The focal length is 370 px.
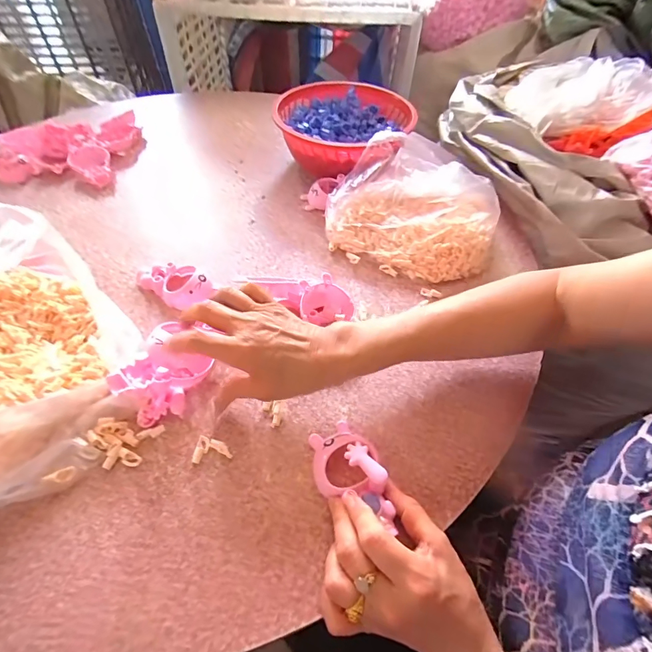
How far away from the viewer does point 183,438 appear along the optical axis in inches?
13.56

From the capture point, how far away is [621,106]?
665mm

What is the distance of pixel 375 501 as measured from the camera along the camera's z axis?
30.2 centimetres

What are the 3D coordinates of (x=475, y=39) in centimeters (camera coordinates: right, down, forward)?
(38.7, -74.4, 97.5)

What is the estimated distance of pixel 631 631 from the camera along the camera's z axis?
19.3 centimetres

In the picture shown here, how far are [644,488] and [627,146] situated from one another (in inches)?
22.09

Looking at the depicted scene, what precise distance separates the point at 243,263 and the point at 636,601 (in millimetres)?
465

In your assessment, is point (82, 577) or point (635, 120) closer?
point (82, 577)

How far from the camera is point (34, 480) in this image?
0.301m

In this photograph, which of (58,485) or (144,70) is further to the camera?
(144,70)

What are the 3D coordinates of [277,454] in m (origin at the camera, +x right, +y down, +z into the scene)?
(-0.044, 0.117, 0.338)

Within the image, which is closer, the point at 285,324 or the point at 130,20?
the point at 285,324

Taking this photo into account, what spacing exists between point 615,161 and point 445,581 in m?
0.612

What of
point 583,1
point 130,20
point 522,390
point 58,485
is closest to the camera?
point 58,485

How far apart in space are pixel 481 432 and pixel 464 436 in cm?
1.8

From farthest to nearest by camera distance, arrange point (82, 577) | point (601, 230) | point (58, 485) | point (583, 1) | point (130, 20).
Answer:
point (130, 20), point (583, 1), point (601, 230), point (58, 485), point (82, 577)

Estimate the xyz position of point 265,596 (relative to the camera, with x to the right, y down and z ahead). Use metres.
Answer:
(-0.044, 0.197, 0.272)

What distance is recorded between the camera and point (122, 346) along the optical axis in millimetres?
390

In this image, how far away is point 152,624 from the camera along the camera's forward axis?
0.849 feet

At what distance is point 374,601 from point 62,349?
0.364m

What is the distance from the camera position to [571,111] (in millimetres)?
657

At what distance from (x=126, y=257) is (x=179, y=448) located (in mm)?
284

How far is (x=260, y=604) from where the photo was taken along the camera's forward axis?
10.57 inches
